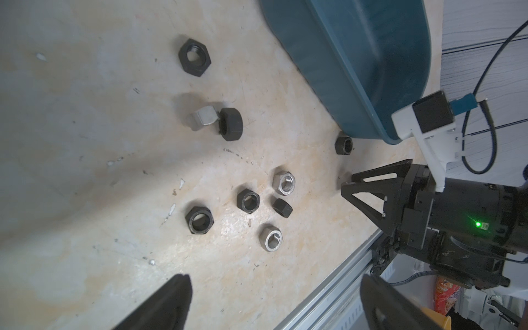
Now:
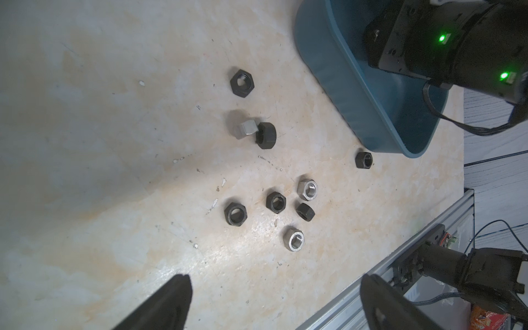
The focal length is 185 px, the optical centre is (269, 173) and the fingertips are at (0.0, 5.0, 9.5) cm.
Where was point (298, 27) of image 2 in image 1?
out of view
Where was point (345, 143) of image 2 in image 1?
[324, 128]
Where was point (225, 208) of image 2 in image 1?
[186, 214]
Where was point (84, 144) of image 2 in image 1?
out of view
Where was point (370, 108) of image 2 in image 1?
[350, 90]
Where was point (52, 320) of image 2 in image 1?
out of view
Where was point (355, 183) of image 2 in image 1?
[335, 171]
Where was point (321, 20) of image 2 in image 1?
out of view
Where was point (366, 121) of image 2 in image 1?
[345, 105]
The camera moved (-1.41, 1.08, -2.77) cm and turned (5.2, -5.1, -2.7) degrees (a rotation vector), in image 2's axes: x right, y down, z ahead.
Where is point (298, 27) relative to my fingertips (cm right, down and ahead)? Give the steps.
Match in image 1: out of view, so can't triangulate
Depth ≈ 19.7 cm
Right of the camera ≈ 3.0 cm
Down from the camera ≈ -14.7 cm
Offset = (right, down, depth) - fingertips = (3.0, -14.7, 19.7) - (0.0, 5.0, 9.5) = (3.0, -19.7, 10.2) cm
If I closed now, would that point be between the fingertips? no
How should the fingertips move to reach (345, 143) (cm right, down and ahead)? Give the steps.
Match in image 1: (324, 128)
Lens distortion: small
With the camera's turn undone = (324, 128) rotated by (-5.2, 5.1, 2.7) degrees = (343, 147)
Disparity in y = 147 - 143 = 4 px, too small to triangulate
Depth ≈ 27.0 cm
Right of the camera ≈ 11.0 cm
Down from the camera ≈ -4.1 cm
Offset = (right, down, depth) - fingertips = (11.0, -4.1, 27.0) - (0.0, 5.0, 9.5) = (11.0, -9.1, 17.5) cm
If I closed now, would that point be between the fingertips? no
